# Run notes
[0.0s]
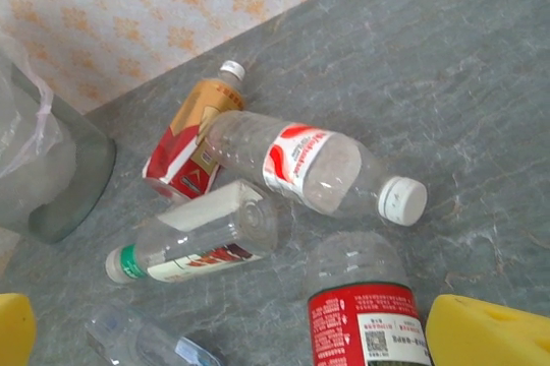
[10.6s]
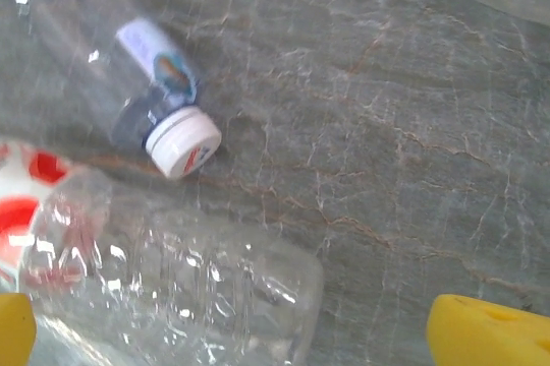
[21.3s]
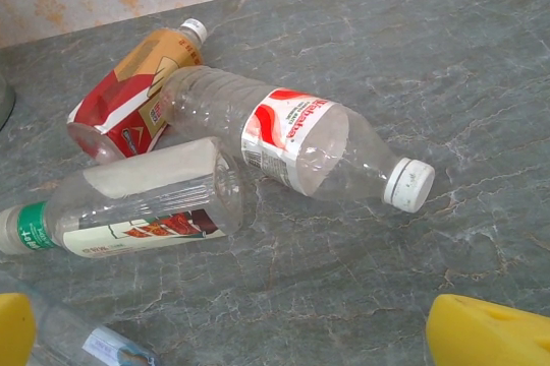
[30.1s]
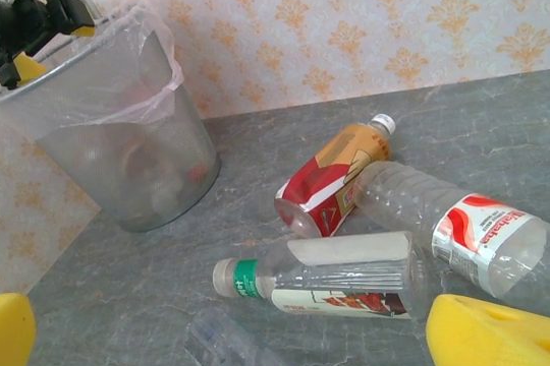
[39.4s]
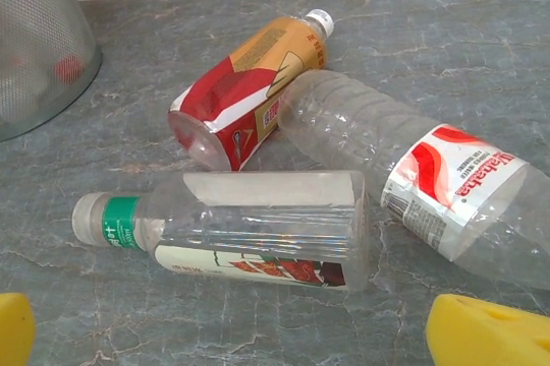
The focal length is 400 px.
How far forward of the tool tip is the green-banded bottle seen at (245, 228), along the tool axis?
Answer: 116mm
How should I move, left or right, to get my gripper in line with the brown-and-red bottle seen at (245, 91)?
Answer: Right
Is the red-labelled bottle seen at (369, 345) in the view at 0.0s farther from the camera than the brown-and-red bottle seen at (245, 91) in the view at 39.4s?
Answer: No
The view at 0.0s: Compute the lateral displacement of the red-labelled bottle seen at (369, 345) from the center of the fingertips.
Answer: Right 75mm
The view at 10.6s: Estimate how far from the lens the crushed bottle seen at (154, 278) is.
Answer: 143mm
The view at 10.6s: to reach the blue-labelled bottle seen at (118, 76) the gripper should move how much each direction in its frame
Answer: Left 48mm, up 32mm, forward 102mm
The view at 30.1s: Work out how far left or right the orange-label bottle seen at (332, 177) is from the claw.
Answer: Right 110mm
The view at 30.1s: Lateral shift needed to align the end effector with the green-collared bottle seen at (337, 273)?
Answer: Right 89mm
